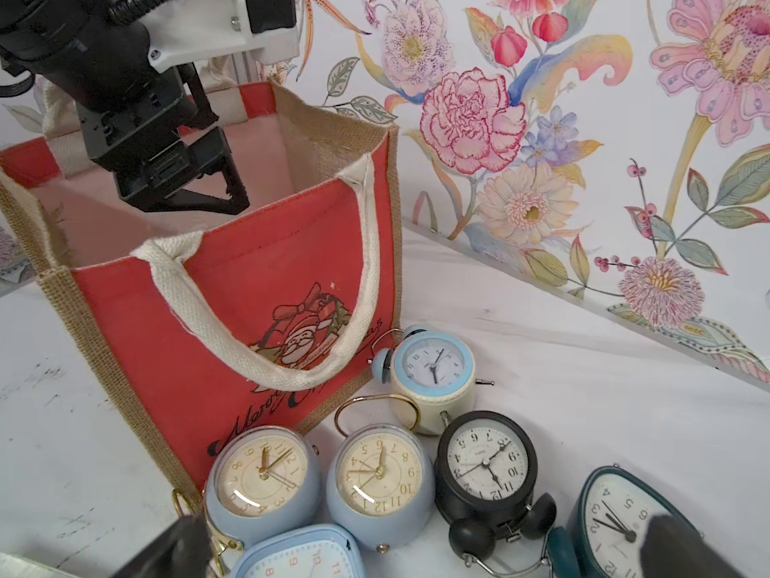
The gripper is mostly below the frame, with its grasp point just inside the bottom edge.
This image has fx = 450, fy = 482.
How far left or right should I steer the arm to line up with the canvas bag at [222, 332]? Tell me briefly.
=> About 12.5 centimeters to the left.
Where is the black clock at [485, 482] left-right relative to the gripper fingers, and how far? Reply in plain English.
=> Roughly 4.7 centimeters to the right for the black clock at [485, 482].
What's the approach-axis offset to the black clock at [485, 482] from the fingertips? Tell me briefly.
=> Something like 19.3 centimeters.
What distance separates the canvas bag at [222, 332] from the camera? Answer in a sentence.
=> It's about 27.4 centimeters away.
